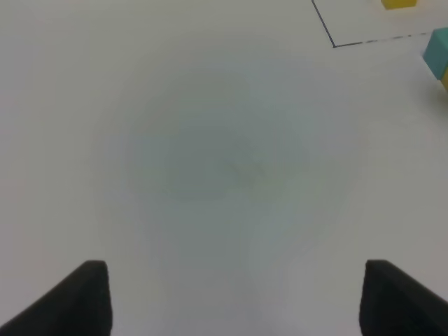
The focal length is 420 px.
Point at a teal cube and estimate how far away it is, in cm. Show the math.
Pixel: (436, 54)
Edge pixels: (435, 30), (435, 76)
Size in pixels = 76 - 30 = 46 px
Actual size ≈ 5.1 cm
Distance = focal length × actual size / size in pixels = 420 × 5.1 / 46 = 46.6 cm
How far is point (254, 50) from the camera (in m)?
0.514
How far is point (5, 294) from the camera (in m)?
0.340
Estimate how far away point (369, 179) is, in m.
0.410
